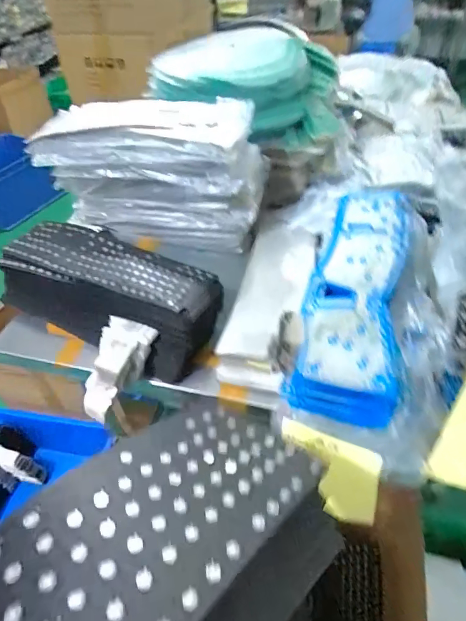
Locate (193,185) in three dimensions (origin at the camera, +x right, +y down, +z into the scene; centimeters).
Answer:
(-8.5, -26.9, 85.8)

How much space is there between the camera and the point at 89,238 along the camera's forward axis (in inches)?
32.10

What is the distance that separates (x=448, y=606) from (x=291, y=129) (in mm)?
1210

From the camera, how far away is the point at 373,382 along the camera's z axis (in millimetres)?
471

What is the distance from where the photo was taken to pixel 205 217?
922 mm

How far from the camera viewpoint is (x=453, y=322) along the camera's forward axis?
0.464 meters

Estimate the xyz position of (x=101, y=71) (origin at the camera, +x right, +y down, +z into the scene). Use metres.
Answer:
(-0.453, -0.824, 1.374)

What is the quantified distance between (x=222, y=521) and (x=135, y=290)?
48.7 cm

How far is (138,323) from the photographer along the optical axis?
27.26 inches

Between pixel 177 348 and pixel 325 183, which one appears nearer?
pixel 177 348

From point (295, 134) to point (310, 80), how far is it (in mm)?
145

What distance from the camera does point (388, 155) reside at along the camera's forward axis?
116.8 cm

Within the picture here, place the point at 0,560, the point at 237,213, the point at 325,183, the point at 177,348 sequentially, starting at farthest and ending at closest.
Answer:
the point at 325,183 > the point at 237,213 > the point at 177,348 > the point at 0,560

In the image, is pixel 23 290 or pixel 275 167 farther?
pixel 275 167

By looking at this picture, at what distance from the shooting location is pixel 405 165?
1118 mm

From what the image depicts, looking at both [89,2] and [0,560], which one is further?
[89,2]

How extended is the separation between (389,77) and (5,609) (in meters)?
2.251

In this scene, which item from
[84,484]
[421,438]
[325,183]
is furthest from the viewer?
[325,183]

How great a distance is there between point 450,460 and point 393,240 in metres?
0.351

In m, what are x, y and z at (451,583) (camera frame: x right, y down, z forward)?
(0.510, 0.637, 0.931)

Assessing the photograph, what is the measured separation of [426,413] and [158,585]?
43.5 cm

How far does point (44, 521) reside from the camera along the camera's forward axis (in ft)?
0.774

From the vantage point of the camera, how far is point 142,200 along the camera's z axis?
3.013 feet
